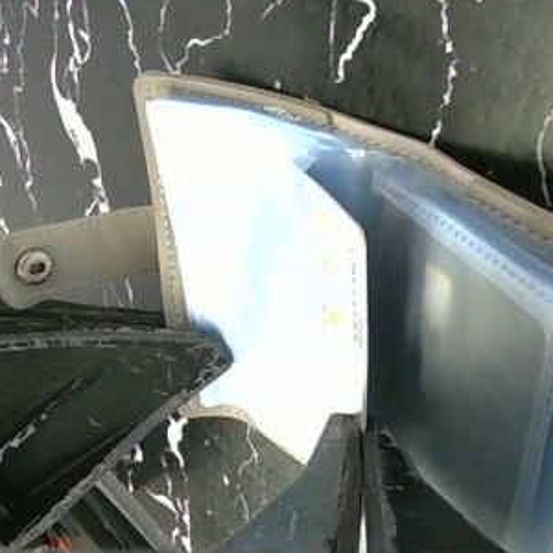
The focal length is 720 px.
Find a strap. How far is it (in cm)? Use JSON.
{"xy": [45, 260], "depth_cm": 18.7}
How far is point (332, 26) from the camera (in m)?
0.14
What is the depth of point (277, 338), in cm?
18.4
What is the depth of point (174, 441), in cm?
27.9
